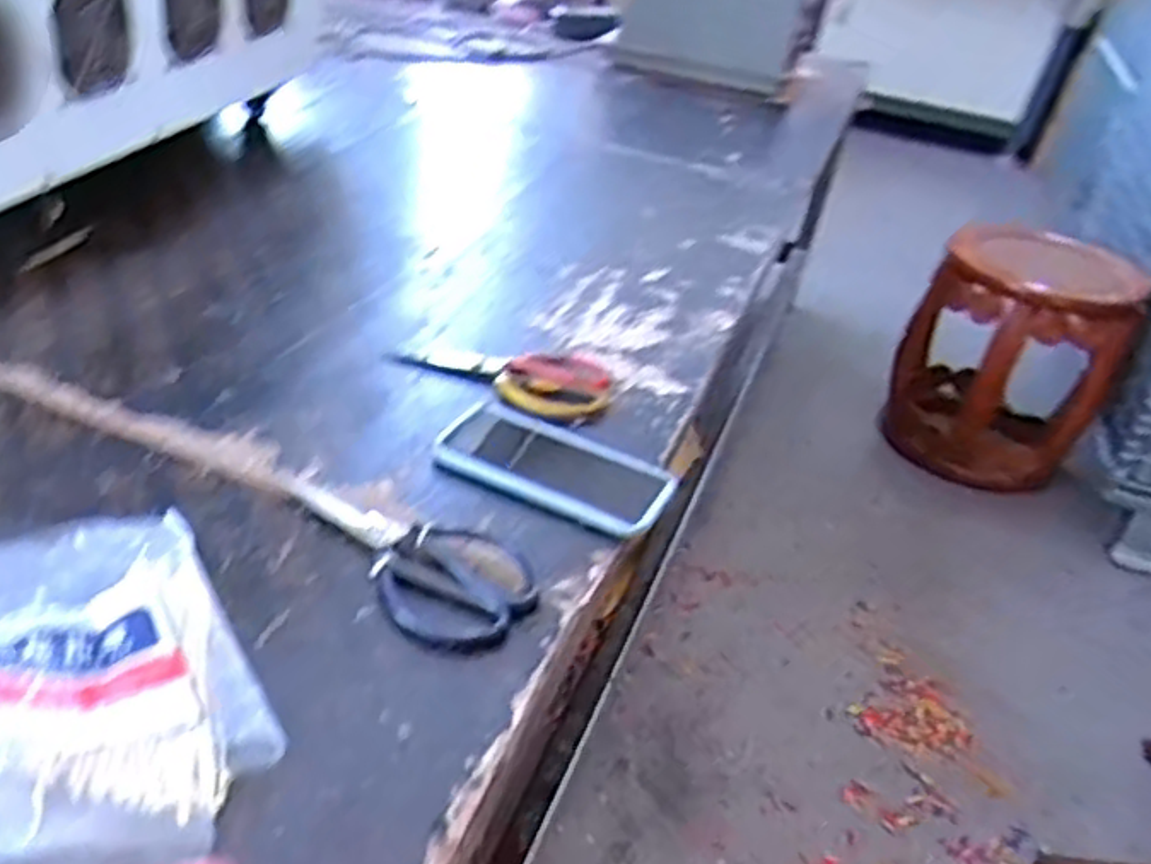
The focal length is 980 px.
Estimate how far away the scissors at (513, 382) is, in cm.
84.3
